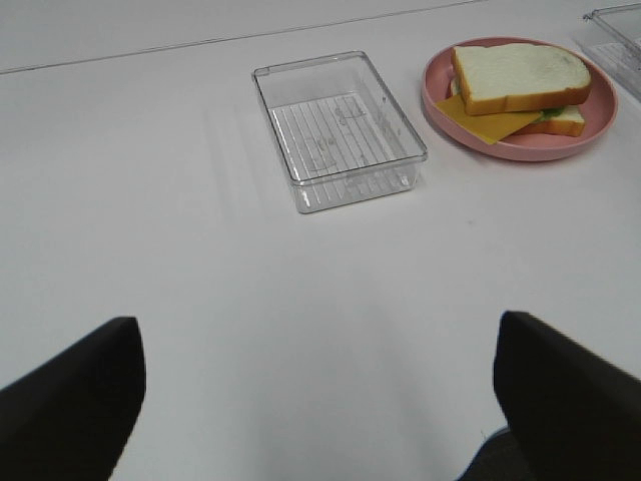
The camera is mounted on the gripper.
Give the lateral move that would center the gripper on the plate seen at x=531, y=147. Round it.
Right: 22cm

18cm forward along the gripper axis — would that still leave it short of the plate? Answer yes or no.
Yes

